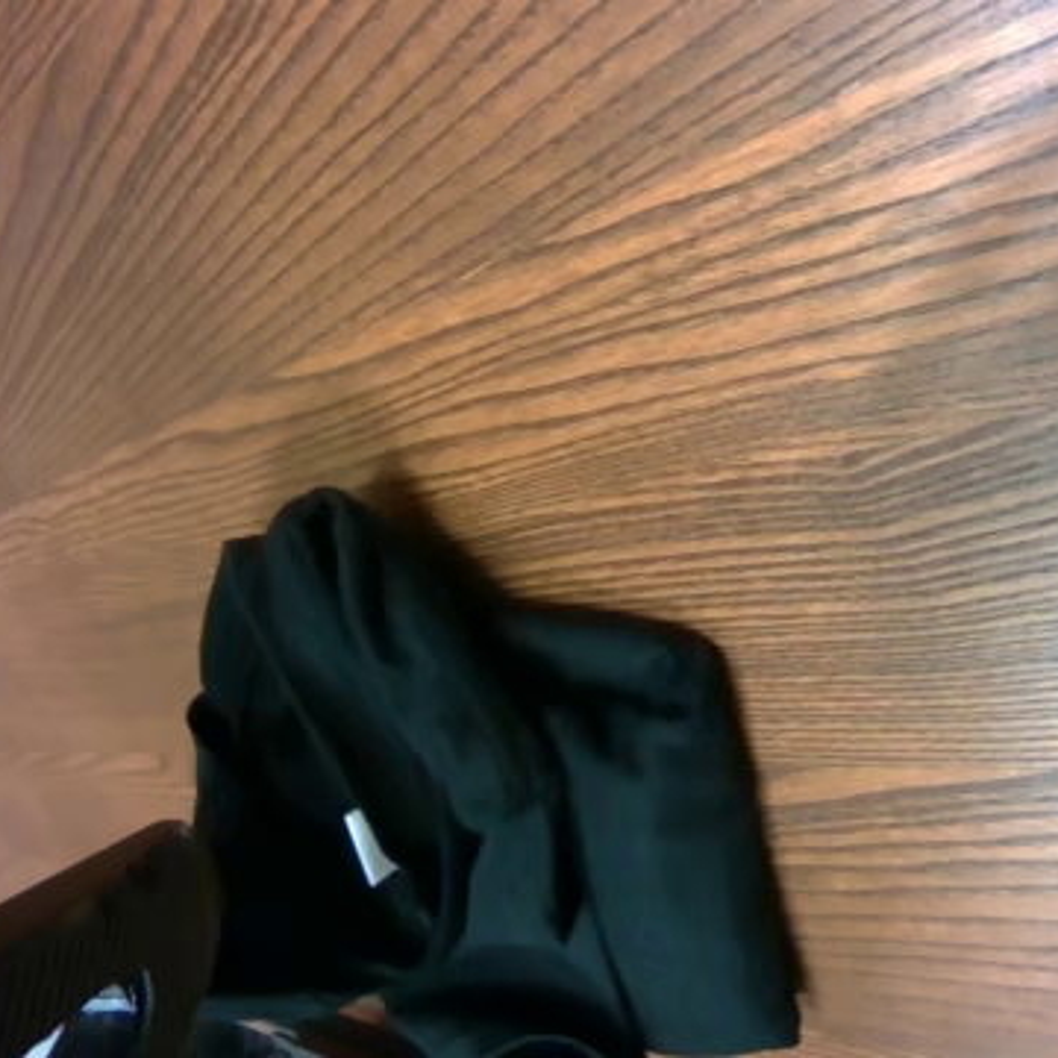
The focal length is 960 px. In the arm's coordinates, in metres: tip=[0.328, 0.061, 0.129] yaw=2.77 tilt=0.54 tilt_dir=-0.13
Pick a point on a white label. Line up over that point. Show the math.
White label: at (377, 865)
Going straight down, the gripper lands at: (1001, 389)
Offset right in the picture ≈ -0.162 m
Offset up in the picture ≈ -0.193 m
Picture right, in the arm's axes = (cos(yaw), sin(yaw)) = (cos(2.77), sin(2.77)) = (-0.932, 0.363)
Picture up, in the arm's axes = (-sin(yaw), cos(yaw)) = (-0.363, -0.932)
Move = offset right × picture right + offset up × picture up = -0.162 × (-0.932, 0.363) + (-0.193) × (-0.363, -0.932) = (0.221, 0.121) m
Goal = tip + move = (0.328, 0.061) + (0.221, 0.121) = (0.549, 0.182) m
Distance to move = √(0.221² + 0.121²) = 0.252 m
Lined up already (within 0.02 m)? 0.252 ≥ 0.02, so no
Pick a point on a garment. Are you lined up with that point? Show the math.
Garment: at (468, 721)
Going straight down, the gripper lands at: (1001, 389)
Offset right in the picture ≈ -0.123 m
Offset up in the picture ≈ -0.119 m
Picture right, in the arm's axes = (cos(yaw), sin(yaw)) = (cos(2.77), sin(2.77)) = (-0.932, 0.363)
Picture up, in the arm's axes = (-sin(yaw), cos(yaw)) = (-0.363, -0.932)
Move = offset right × picture right + offset up × picture up = -0.123 × (-0.932, 0.363) + (-0.119) × (-0.363, -0.932) = (0.158, 0.066) m
Goal = tip + move = (0.328, 0.061) + (0.158, 0.066) = (0.486, 0.127) m
Distance to move = √(0.158² + 0.066²) = 0.171 m
Lined up (within 0.02 m)? 0.171 ≥ 0.02, so no
